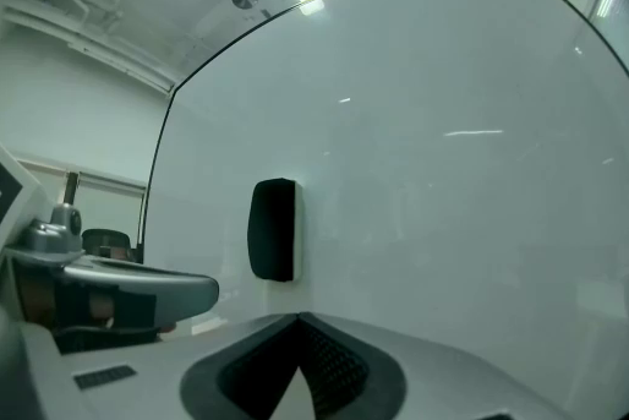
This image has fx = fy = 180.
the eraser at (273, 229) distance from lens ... 19.0 cm
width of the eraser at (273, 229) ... 5.8 cm
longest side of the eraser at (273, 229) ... 10.6 cm
